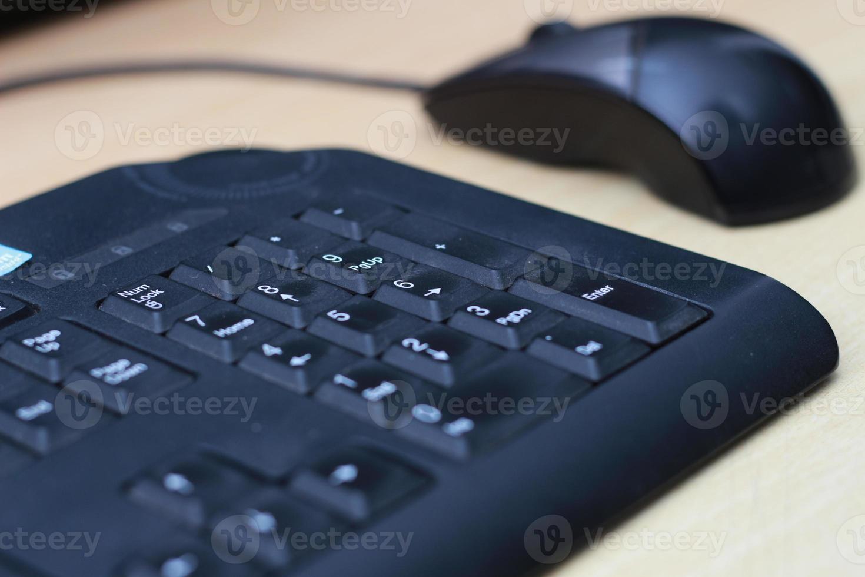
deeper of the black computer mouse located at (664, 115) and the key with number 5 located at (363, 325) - The black computer mouse
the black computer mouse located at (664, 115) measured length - 9.6 cm
